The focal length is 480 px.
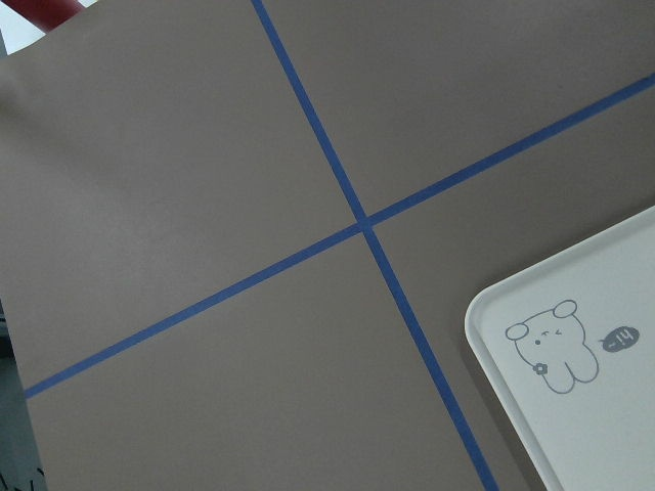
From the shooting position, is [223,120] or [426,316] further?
[223,120]

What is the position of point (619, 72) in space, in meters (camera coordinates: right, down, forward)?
(0.247, -0.150, 0.402)

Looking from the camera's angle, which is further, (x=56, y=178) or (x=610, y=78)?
(x=56, y=178)

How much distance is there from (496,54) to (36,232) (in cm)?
51.0

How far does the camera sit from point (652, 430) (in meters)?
0.350

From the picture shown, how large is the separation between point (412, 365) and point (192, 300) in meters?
0.218

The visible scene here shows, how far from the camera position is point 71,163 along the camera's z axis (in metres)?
0.530

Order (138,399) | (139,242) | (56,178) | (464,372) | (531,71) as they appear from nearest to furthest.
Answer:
1. (464,372)
2. (531,71)
3. (138,399)
4. (139,242)
5. (56,178)

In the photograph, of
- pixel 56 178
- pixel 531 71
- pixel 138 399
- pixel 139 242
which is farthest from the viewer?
pixel 56 178

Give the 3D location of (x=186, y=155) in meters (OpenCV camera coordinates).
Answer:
(-0.146, -0.096, 0.494)

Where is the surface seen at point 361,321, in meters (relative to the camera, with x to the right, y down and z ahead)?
(0.030, 0.065, 0.419)

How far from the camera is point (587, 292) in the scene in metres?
0.377

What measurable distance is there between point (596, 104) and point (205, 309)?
394 millimetres

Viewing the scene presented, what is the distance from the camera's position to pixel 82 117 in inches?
21.14

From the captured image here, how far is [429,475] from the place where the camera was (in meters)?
0.384

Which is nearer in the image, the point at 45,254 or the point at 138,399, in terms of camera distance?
the point at 138,399

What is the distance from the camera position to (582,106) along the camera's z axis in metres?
0.404

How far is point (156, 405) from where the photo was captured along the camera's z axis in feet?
1.488

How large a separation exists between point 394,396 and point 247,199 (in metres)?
0.229

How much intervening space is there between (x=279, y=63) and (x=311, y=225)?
17.4 cm

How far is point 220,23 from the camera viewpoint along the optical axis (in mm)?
513

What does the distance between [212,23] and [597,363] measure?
19.47 inches

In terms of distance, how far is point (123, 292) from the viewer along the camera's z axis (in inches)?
19.06
